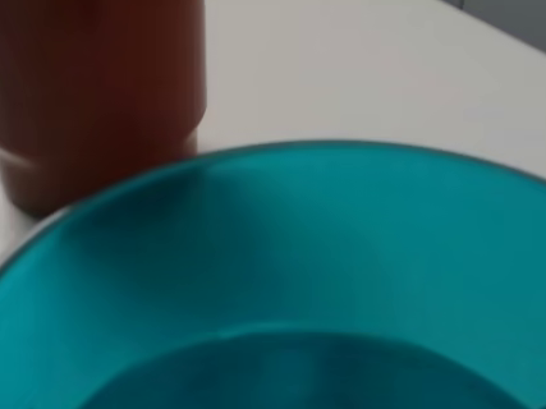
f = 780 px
Question: Point (x=290, y=55) and point (x=62, y=5): which of them is farther from the lens?
Answer: Point (x=290, y=55).

Question: Point (x=189, y=129) and point (x=260, y=93): which of them is farther from the lens?
Answer: Point (x=260, y=93).

Question: Point (x=23, y=211) and point (x=235, y=3): which of them is farther from the lens?
Answer: Point (x=235, y=3).

Question: If I drew a straight line from point (x=23, y=211) to point (x=62, y=5), how long would it be?
Answer: 8.3 cm.

